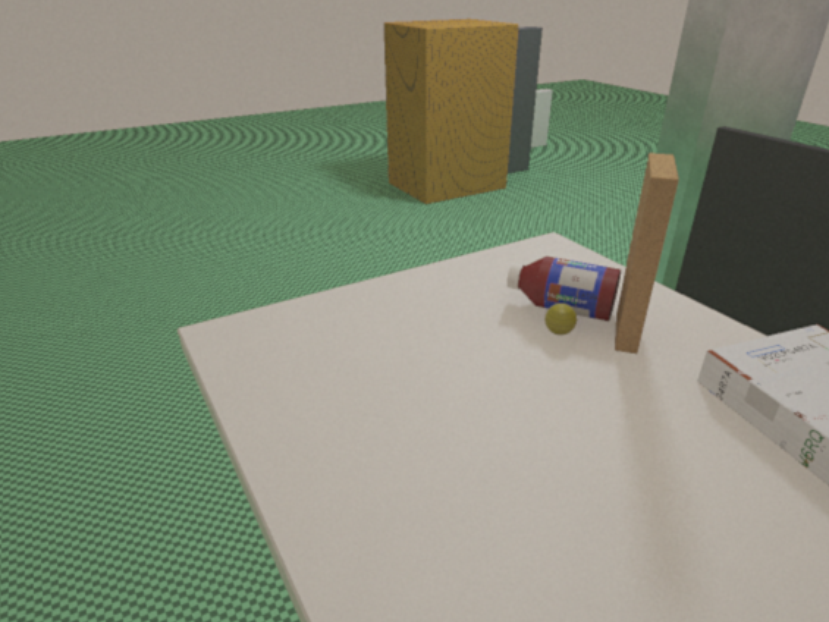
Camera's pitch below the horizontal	30 degrees
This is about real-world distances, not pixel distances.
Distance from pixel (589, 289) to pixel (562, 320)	5cm
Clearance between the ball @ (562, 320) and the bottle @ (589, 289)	1cm
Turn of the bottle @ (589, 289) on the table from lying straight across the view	26 degrees
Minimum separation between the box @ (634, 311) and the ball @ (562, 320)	4cm
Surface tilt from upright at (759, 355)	90 degrees
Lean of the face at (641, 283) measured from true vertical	0 degrees
